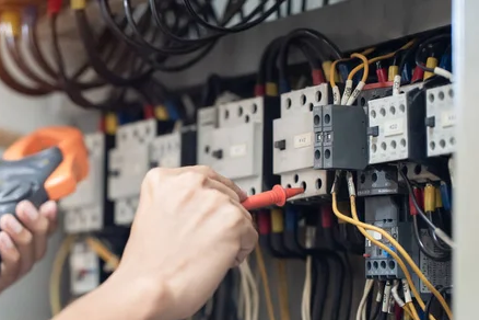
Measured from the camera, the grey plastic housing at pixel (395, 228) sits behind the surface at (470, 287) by 0.22 metres.
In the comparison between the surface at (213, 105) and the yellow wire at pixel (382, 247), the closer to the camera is the yellow wire at pixel (382, 247).
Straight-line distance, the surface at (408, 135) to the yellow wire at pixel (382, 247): 0.10 metres.
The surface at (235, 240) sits 1.16 metres from the camera.
